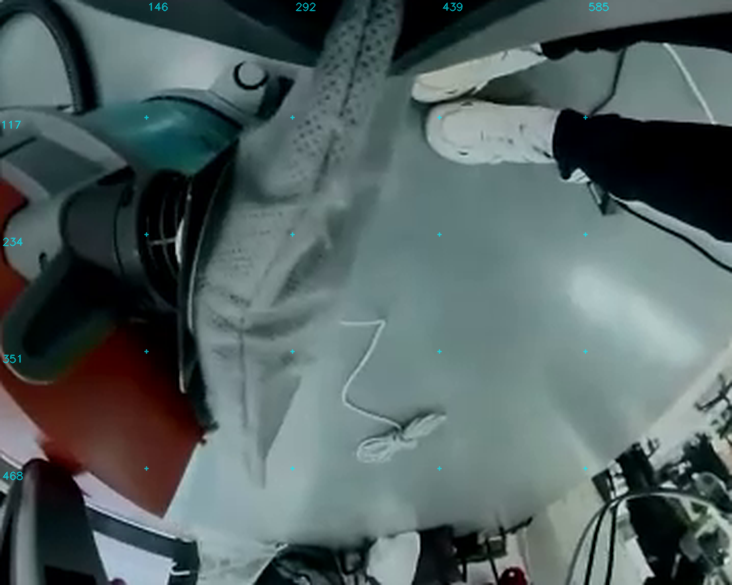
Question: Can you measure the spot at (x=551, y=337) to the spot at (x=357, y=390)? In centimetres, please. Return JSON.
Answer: {"value_cm": 49.9}

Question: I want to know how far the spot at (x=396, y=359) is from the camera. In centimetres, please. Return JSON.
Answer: {"value_cm": 70.4}

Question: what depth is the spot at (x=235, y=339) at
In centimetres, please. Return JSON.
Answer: {"value_cm": 9.5}

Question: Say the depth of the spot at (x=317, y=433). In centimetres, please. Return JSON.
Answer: {"value_cm": 86.7}

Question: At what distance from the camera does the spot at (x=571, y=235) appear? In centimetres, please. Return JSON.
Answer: {"value_cm": 55.6}

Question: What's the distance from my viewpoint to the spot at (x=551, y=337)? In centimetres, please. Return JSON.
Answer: {"value_cm": 72.7}

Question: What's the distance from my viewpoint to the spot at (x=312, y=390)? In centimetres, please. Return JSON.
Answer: {"value_cm": 74.8}

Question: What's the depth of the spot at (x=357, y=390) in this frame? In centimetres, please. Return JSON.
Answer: {"value_cm": 75.9}

